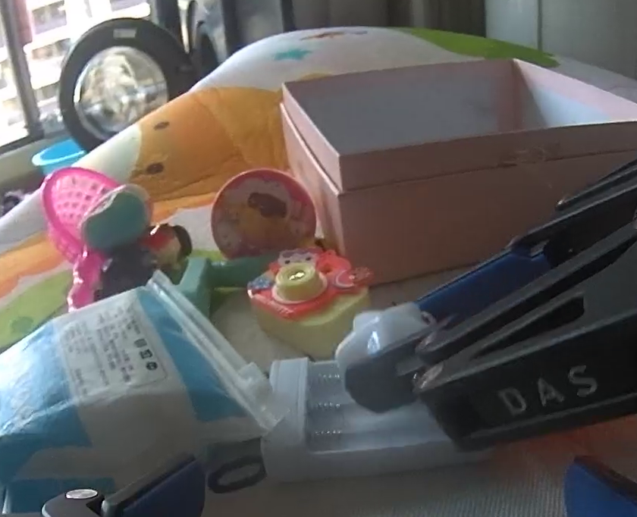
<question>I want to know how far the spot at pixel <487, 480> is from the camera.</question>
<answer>Roughly 0.164 metres.</answer>
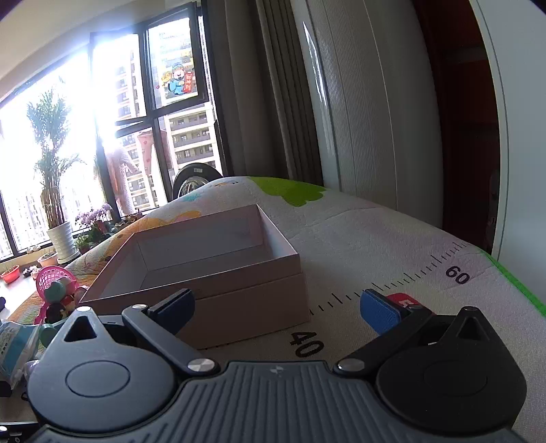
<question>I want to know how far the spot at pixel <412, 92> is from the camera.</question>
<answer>Roughly 0.528 metres.</answer>
